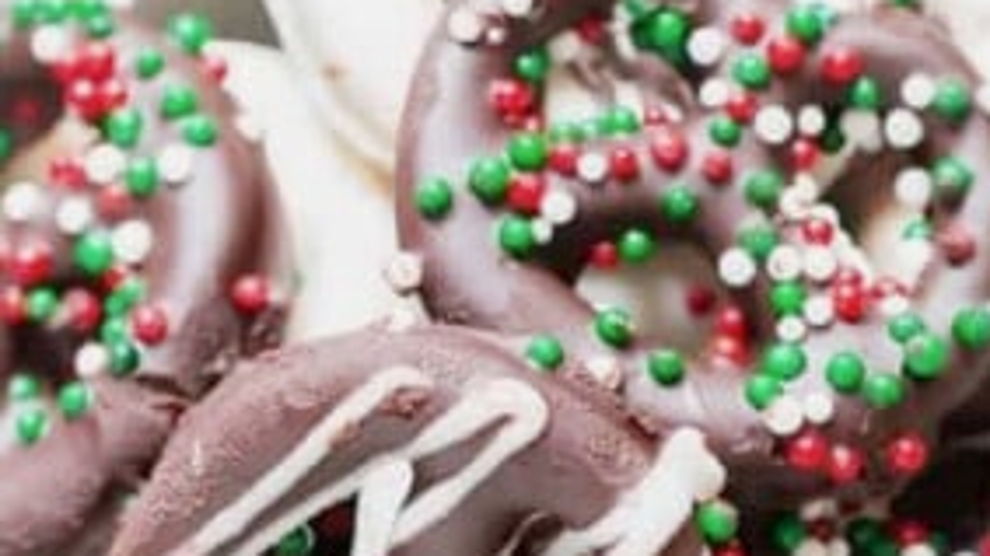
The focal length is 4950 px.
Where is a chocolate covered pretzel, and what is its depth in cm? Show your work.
Location: (729, 190)
Opposite edges: (442, 29), (988, 358)
Apparent span = √((988 − 442)² + (358 − 29)²) = 637 px
True span ≈ 5.1 cm
Distance = focal length × true span ÷ apparent span = 4950 × 5.1 ÷ 637 = 39.6 cm
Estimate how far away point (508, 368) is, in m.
0.375
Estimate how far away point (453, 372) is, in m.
0.375
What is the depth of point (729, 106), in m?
0.394
